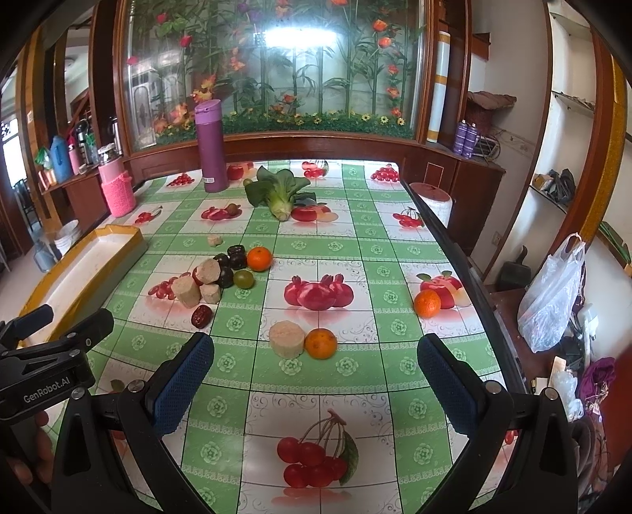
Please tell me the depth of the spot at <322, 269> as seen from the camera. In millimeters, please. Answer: Estimated at 343 mm.
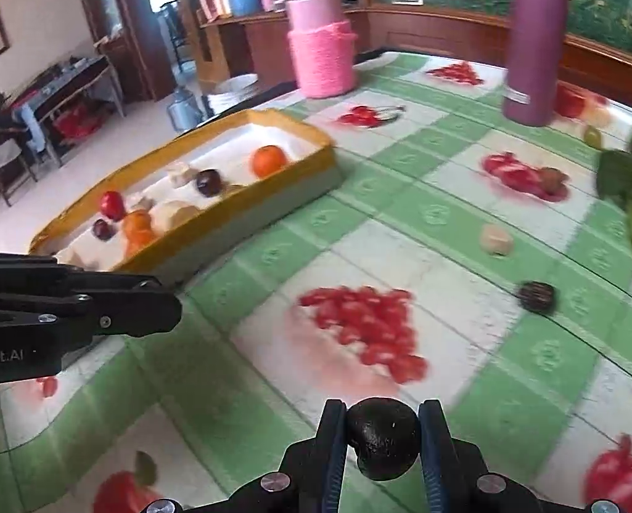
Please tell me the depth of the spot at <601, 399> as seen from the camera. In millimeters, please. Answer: Estimated at 154 mm.
